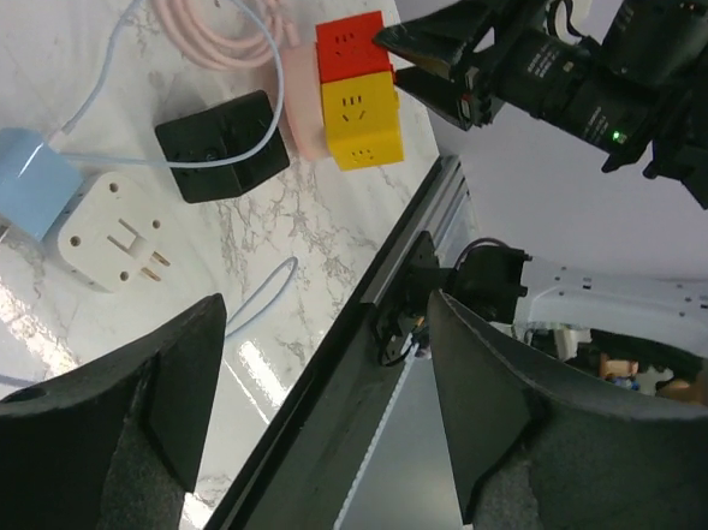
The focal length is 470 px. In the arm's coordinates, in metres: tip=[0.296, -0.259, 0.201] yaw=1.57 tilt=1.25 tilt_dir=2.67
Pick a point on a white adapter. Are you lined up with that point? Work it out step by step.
White adapter: pixel (102, 238)
Going straight down, the gripper lands at: (52, 305)
Error right in the picture ≈ 0.019 m
Error up in the picture ≈ 0.038 m
Picture right, in the arm's axes = (cos(yaw), sin(yaw)) = (cos(1.57), sin(1.57)) = (0.001, 1.000)
Picture up, in the arm's axes = (-sin(yaw), cos(yaw)) = (-1.000, 0.001)
Move = error right × picture right + error up × picture up = 0.019 × (0.001, 1.000) + 0.038 × (-1.000, 0.001) = (-0.038, 0.019) m
New position = tip + move = (0.296, -0.259) + (-0.038, 0.019) = (0.258, -0.240) m
Length of the move = √((-0.038)² + 0.019²) = 0.042 m
Lined up (within 0.02 m)? 0.042 ≥ 0.02, so no
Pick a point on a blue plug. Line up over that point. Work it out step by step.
Blue plug: pixel (19, 182)
Going straight down, the gripper lands at: (52, 305)
Error right in the picture ≈ -0.033 m
Error up in the picture ≈ 0.059 m
Picture right, in the arm's axes = (cos(yaw), sin(yaw)) = (cos(1.57), sin(1.57)) = (0.001, 1.000)
Picture up, in the arm's axes = (-sin(yaw), cos(yaw)) = (-1.000, 0.001)
Move = error right × picture right + error up × picture up = -0.033 × (0.001, 1.000) + 0.059 × (-1.000, 0.001) = (-0.059, -0.033) m
New position = tip + move = (0.296, -0.259) + (-0.059, -0.033) = (0.237, -0.292) m
Length of the move = √((-0.059)² + (-0.033)²) = 0.068 m
Lined up before moving (within 0.02 m)? 0.068 ≥ 0.02, so no
